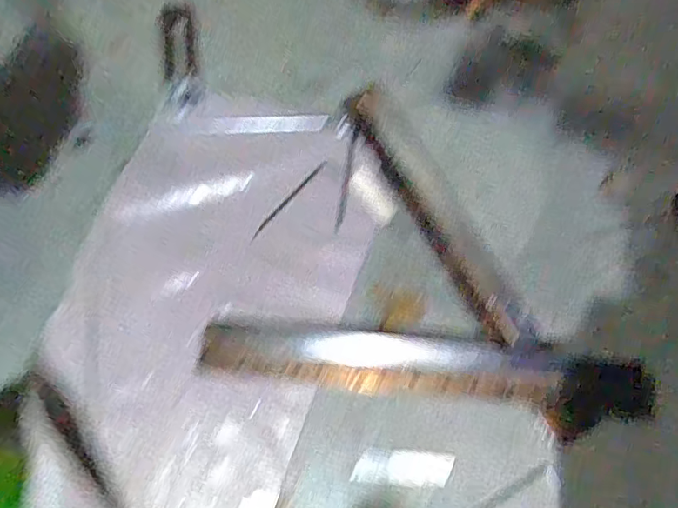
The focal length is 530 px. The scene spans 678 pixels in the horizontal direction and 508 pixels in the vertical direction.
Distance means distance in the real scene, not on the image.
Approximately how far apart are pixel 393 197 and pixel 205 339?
257mm

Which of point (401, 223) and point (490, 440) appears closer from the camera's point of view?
point (490, 440)

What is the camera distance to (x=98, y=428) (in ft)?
1.774

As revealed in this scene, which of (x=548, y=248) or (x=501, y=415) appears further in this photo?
(x=548, y=248)

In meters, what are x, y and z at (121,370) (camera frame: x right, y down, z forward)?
(-0.223, 0.120, 0.557)

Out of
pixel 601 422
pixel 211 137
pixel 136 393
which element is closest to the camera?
pixel 601 422

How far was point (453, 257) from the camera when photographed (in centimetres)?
58.3

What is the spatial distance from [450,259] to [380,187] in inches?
4.52

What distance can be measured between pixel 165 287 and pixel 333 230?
0.632 ft

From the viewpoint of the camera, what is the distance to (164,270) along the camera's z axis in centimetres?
58.7

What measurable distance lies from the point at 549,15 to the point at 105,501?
64.1 centimetres

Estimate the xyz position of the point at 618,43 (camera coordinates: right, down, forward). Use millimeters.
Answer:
(290, -220, 533)

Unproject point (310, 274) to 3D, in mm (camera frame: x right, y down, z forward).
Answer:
(-32, 23, 596)

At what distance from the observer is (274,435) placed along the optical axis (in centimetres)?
55.0

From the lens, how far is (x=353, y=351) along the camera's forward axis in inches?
21.27

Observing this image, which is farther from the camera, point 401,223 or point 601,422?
point 401,223

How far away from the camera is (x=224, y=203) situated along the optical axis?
2.002 feet

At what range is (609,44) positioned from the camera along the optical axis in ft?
1.757

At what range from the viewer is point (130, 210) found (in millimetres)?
613

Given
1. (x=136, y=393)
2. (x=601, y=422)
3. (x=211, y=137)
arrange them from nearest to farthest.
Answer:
(x=601, y=422), (x=136, y=393), (x=211, y=137)

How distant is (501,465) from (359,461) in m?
0.143

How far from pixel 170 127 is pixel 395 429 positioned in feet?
1.407

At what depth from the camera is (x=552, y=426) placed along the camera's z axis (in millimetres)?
505
